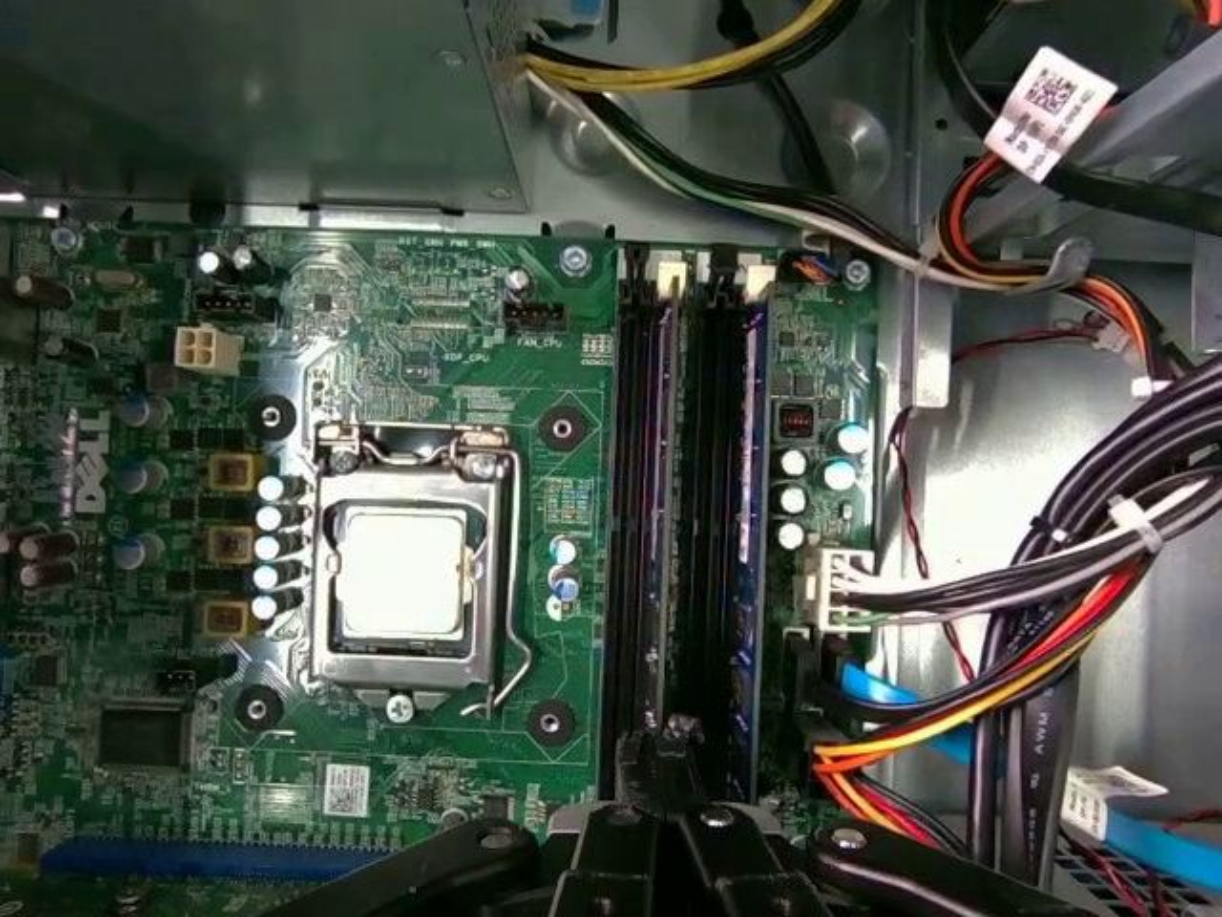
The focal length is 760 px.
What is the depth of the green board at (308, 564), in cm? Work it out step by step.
True span ~ 15.8 cm
Endpoints: (308, 232), (308, 843)
Apparent span = 843 - 232 = 611 px
Depth = focal length * true span / apparent span = 760 * 15.8 / 611 = 19.7 cm
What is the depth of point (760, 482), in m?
0.17
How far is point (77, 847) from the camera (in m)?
0.19
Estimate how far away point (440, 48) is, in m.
0.13
